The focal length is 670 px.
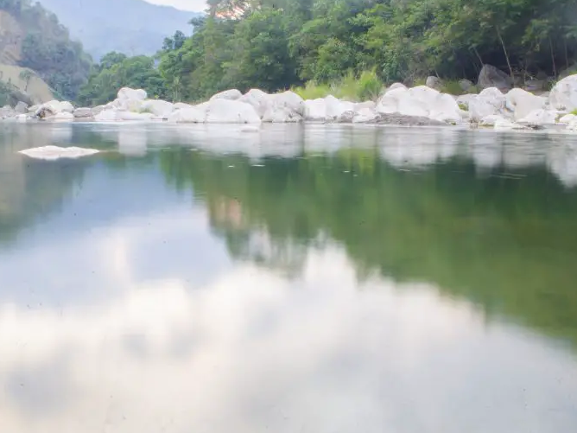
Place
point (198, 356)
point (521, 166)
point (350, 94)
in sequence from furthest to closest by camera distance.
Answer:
point (350, 94)
point (521, 166)
point (198, 356)

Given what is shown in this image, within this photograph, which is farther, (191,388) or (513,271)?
(513,271)

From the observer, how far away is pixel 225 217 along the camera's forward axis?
20.2 ft

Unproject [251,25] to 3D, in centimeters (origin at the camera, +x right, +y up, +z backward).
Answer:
(-239, 1241, -4331)

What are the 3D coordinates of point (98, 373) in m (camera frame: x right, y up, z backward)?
(-0.78, -0.64, -2.73)

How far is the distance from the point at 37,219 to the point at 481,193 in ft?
15.4

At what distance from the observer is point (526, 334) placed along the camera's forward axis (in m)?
3.31

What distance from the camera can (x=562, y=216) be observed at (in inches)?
245

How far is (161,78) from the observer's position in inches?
2583

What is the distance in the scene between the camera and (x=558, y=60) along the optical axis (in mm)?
29300

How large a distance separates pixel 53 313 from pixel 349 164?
25.1 feet

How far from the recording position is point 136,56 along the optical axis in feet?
245

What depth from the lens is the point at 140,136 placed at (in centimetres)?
1917

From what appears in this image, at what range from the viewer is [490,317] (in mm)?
3524

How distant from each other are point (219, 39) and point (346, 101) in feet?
69.2

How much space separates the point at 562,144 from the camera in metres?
14.1

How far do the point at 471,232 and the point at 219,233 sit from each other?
2023 millimetres

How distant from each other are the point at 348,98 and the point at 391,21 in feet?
17.1

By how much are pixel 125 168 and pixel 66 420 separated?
8.24 m

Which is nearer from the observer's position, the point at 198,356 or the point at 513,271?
the point at 198,356

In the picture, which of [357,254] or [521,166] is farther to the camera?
[521,166]

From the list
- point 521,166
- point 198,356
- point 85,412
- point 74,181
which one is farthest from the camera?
point 521,166

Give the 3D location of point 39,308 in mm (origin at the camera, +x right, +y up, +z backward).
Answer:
(-1322, -486, -3516)
